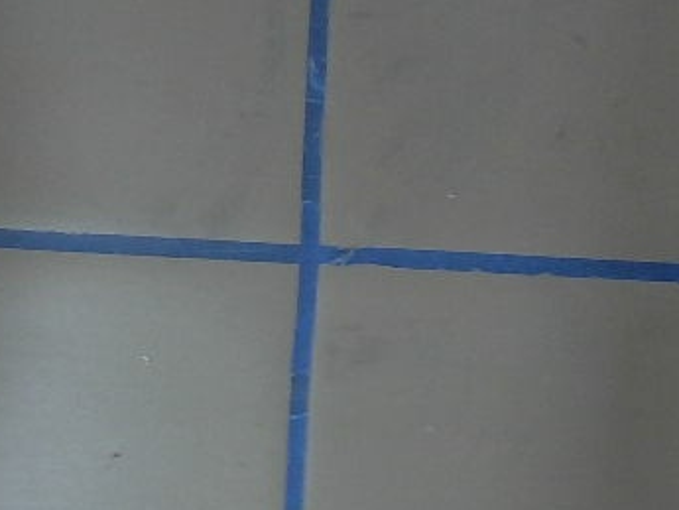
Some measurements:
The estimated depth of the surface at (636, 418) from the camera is 0.471 m.
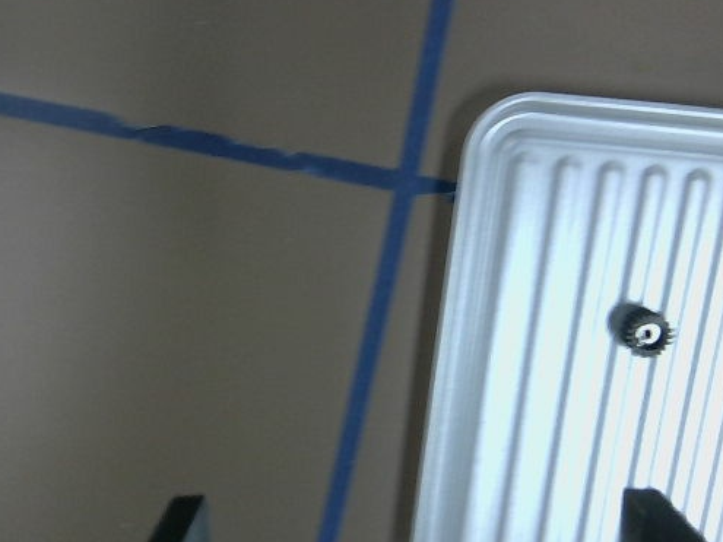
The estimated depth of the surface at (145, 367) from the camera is 0.325 m.
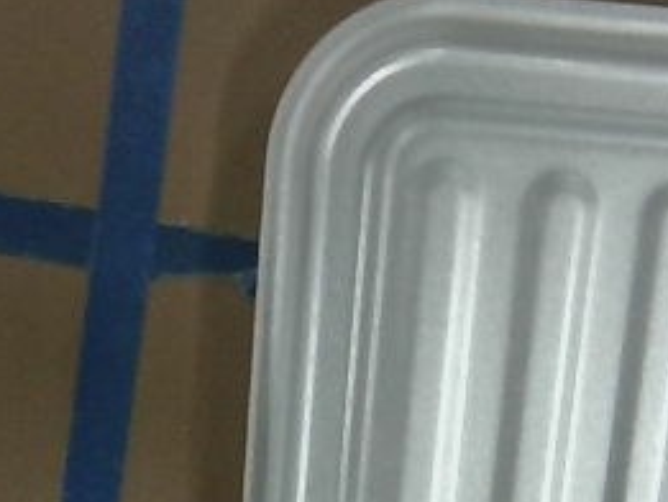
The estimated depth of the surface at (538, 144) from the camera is 0.199 m.
